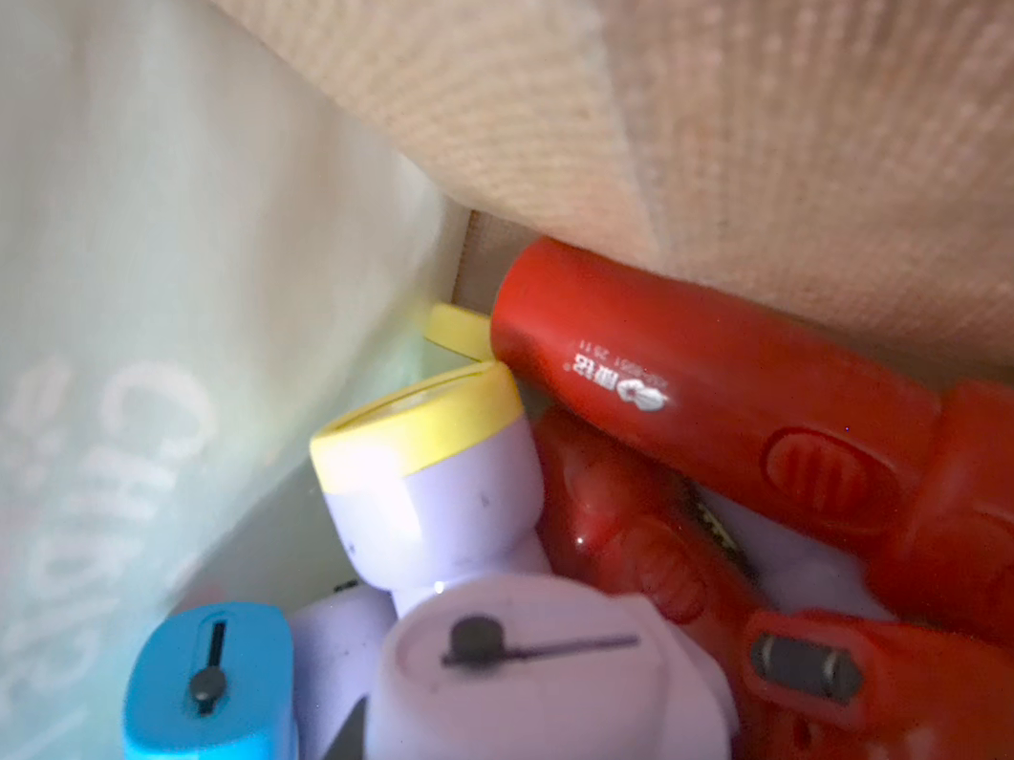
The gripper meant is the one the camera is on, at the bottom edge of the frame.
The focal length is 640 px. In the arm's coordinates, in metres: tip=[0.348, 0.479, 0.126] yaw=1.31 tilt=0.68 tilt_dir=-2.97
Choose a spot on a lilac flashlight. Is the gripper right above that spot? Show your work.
Lilac flashlight: pixel (522, 717)
Going straight down, the gripper lands at: (522, 733)
Error right in the picture ≈ 0.009 m
Error up in the picture ≈ 0.012 m
Picture right, in the arm's axes = (cos(yaw), sin(yaw)) = (cos(1.31), sin(1.31)) = (0.258, 0.966)
Picture up, in the arm's axes = (-sin(yaw), cos(yaw)) = (-0.966, 0.258)
Move = error right × picture right + error up × picture up = 0.009 × (0.258, 0.966) + 0.012 × (-0.966, 0.258) = (-0.009, 0.012) m
Goal = tip + move = (0.348, 0.479) + (-0.009, 0.012) = (0.339, 0.491) m
Distance to move = √((-0.009)² + 0.012²) = 0.015 m
Lined up (within 0.02 m)? 0.015 < 0.02, so yes
